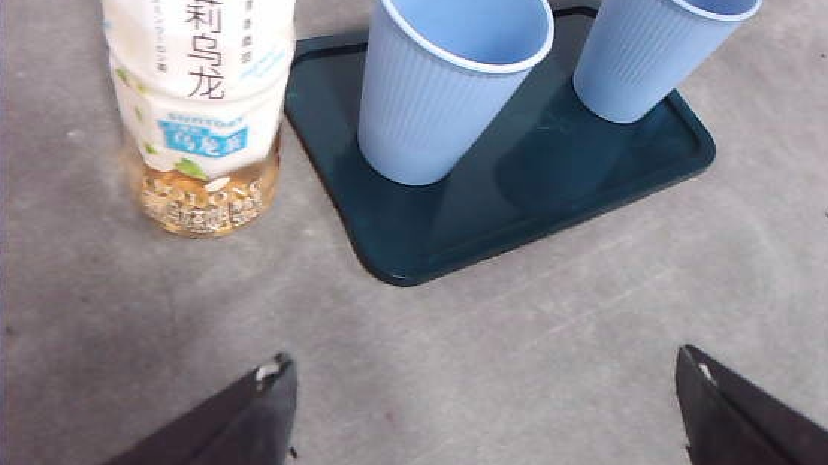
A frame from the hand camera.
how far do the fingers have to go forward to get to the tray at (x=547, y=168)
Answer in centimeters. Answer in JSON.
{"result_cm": 28.4}
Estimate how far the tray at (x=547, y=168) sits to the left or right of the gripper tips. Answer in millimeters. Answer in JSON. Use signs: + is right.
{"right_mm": 35}
